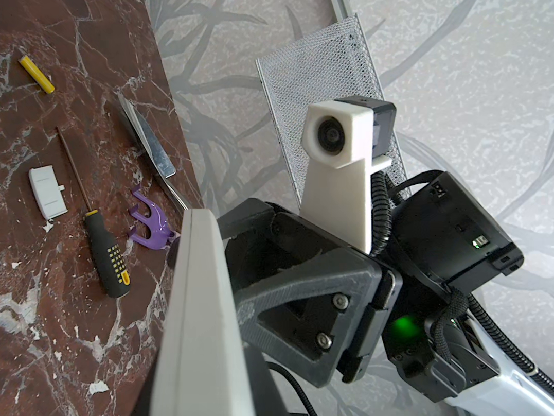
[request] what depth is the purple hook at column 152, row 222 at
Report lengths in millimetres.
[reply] 489mm
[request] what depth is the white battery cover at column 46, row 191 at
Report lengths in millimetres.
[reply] 311mm
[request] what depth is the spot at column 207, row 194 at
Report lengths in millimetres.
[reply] 765mm
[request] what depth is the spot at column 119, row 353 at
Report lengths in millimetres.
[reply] 380mm
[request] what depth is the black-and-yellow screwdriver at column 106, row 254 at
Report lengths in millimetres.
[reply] 362mm
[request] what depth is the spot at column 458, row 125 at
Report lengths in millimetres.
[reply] 684mm
